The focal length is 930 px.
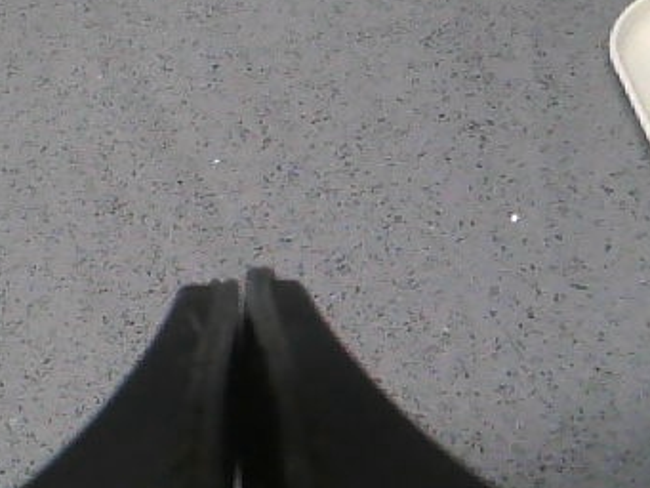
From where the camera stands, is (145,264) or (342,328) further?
(145,264)

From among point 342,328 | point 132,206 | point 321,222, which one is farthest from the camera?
point 132,206

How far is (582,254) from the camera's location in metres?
0.426

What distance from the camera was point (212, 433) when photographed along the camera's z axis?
8.7 centimetres

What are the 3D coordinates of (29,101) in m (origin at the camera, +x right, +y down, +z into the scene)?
(-0.182, -0.087, 0.559)

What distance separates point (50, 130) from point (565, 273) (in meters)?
0.303

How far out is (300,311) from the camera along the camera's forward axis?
112mm

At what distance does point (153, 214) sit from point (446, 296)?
0.163 metres

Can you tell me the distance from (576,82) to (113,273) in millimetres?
252

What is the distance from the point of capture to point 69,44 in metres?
0.573

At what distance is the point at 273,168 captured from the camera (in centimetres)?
48.9

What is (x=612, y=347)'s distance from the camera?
1.327 ft

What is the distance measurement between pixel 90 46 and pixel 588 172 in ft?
1.011

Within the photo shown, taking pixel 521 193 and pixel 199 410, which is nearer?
pixel 199 410

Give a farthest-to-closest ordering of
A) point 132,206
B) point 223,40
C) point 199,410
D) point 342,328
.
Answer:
1. point 223,40
2. point 132,206
3. point 342,328
4. point 199,410

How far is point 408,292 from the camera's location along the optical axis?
439 millimetres

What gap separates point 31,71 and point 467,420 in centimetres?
34.4

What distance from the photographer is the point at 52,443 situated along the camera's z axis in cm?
44.8

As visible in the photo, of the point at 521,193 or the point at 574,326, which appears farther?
the point at 521,193

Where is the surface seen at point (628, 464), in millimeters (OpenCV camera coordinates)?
(114, 82, 384)

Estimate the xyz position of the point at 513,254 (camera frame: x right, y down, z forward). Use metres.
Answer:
(0.084, 0.004, 0.434)

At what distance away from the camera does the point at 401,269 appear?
44.5 centimetres
